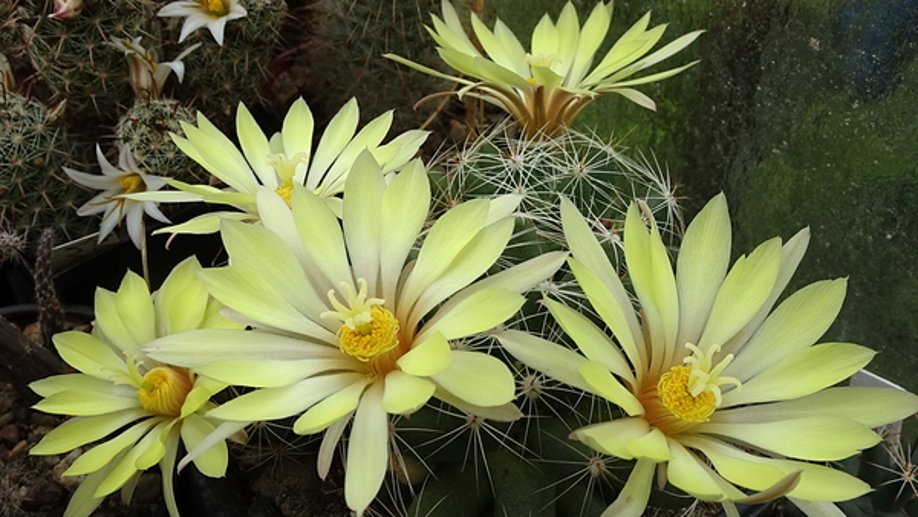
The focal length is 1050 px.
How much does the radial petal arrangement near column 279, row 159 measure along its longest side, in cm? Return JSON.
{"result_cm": 5.7}
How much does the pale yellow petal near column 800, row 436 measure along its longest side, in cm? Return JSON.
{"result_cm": 2.5}
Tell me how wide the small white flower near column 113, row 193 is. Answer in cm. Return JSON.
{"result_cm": 2.2}
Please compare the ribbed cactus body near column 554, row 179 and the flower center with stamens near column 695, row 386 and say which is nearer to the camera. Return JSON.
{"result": "flower center with stamens"}
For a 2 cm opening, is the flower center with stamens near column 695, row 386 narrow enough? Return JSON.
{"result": true}
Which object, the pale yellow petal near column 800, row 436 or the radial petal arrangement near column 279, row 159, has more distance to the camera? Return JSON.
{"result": "radial petal arrangement"}
